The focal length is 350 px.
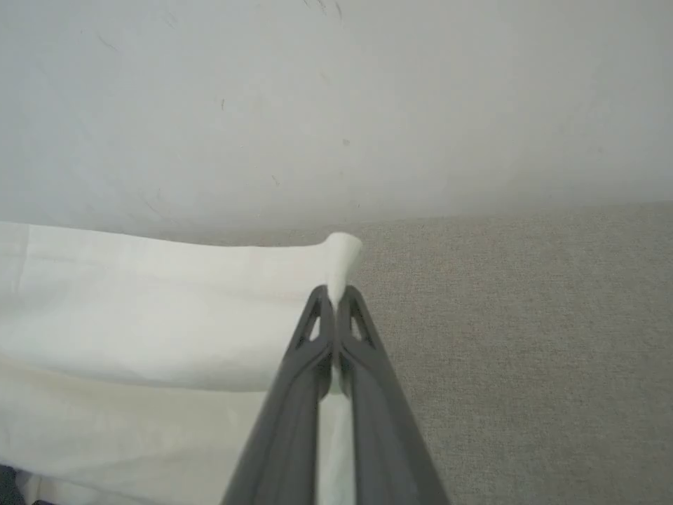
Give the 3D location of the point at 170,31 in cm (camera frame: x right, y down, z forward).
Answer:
(-19.2, -25.3, 39.0)

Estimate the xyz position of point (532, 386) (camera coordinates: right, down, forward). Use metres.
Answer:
(0.131, 0.090, 0.232)

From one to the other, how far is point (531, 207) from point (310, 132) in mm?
323

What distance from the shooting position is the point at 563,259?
30.7 centimetres

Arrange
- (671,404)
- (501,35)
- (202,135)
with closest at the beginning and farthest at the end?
(671,404) < (501,35) < (202,135)

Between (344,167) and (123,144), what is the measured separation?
0.344 meters

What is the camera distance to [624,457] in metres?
0.193

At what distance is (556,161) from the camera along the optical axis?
429 mm

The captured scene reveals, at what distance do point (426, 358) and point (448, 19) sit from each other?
1.056ft

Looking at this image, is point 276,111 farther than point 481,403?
Yes

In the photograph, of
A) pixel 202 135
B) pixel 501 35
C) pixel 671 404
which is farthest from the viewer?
pixel 202 135

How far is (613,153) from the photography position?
1.335ft

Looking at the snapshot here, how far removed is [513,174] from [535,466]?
35.9 centimetres

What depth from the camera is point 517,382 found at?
235mm

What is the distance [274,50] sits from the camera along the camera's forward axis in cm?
38.7

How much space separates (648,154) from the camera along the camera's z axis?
399mm

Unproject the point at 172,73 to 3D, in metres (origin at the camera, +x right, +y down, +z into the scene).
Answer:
(-0.205, -0.224, 0.427)

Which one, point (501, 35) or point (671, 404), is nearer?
point (671, 404)

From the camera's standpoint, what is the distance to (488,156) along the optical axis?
0.440 m

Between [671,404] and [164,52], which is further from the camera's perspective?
[164,52]

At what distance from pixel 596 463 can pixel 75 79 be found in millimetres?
670

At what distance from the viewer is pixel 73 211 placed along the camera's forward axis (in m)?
0.681

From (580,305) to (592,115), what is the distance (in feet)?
0.796
